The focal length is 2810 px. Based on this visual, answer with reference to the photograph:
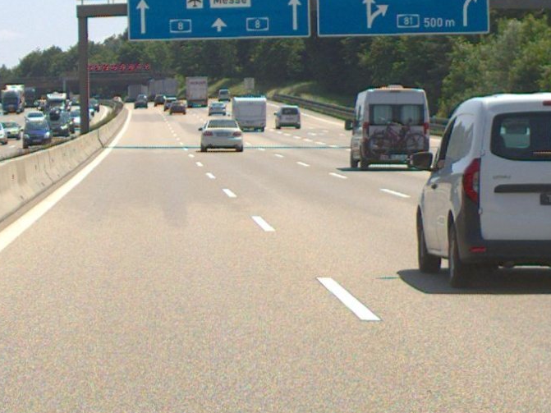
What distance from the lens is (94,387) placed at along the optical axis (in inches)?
640

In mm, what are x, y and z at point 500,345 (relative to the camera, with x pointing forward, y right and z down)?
(19333, 1539, 942)

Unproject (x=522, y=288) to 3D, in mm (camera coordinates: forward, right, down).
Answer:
(25719, 2251, 740)

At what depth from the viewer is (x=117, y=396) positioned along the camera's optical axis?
15.7m

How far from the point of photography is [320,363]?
1807 cm

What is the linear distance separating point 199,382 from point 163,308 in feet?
21.2

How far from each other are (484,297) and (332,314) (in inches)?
95.2

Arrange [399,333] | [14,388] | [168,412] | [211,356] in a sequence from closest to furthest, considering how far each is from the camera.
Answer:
[168,412] < [14,388] < [211,356] < [399,333]

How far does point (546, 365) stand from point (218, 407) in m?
3.28

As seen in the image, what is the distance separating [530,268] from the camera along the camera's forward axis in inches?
954

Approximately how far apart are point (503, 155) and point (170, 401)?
9974 mm

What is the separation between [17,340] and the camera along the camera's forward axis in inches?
775

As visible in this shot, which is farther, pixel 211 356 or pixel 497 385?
pixel 211 356

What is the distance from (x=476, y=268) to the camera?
90.0 ft

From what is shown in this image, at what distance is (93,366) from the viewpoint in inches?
692

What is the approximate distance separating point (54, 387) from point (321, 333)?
427cm

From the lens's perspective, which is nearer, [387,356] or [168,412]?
[168,412]

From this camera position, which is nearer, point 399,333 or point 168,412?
point 168,412

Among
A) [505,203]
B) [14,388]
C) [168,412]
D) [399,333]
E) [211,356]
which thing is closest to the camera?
[168,412]

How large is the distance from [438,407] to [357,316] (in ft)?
22.5

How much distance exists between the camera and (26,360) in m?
18.1

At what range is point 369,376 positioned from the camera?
1710 centimetres

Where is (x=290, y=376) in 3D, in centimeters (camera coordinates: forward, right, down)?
(1710, 9, 102)
